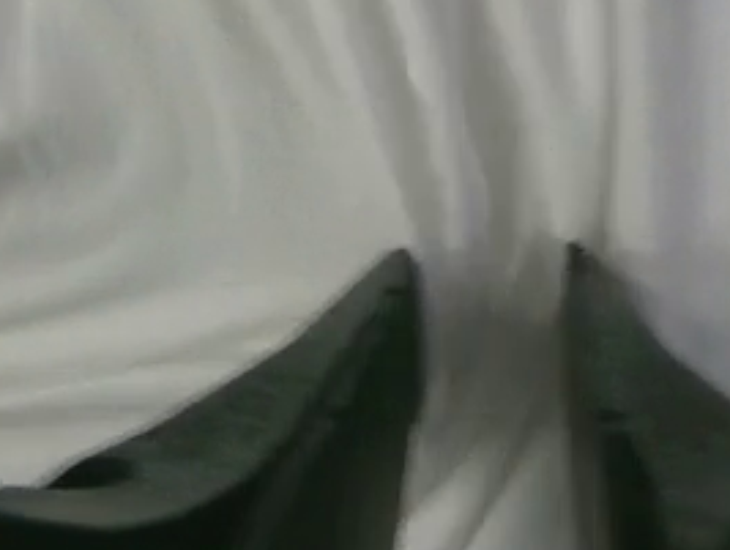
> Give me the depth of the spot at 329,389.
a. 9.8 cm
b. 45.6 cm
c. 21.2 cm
a
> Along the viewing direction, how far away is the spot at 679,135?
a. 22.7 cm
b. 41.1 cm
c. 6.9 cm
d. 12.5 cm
d
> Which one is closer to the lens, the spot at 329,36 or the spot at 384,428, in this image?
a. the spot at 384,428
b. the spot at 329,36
a
